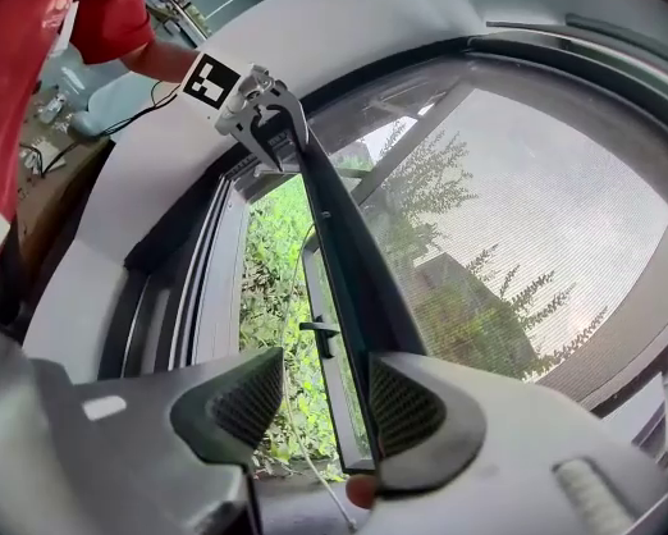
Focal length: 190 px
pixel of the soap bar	not in this picture
